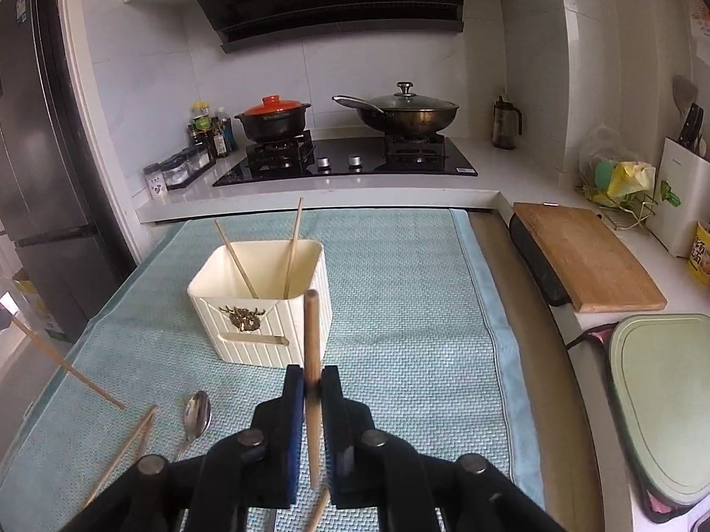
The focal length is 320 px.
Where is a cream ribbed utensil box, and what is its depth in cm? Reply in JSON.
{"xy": [261, 331], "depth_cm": 38.9}
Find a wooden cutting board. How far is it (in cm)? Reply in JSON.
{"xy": [585, 264], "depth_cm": 37.5}
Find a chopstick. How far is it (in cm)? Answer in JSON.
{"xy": [240, 269], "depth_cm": 46.4}
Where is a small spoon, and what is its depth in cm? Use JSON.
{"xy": [197, 411], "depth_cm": 37.0}
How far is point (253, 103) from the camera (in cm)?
117.0
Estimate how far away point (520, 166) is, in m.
0.78
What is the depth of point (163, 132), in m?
0.99
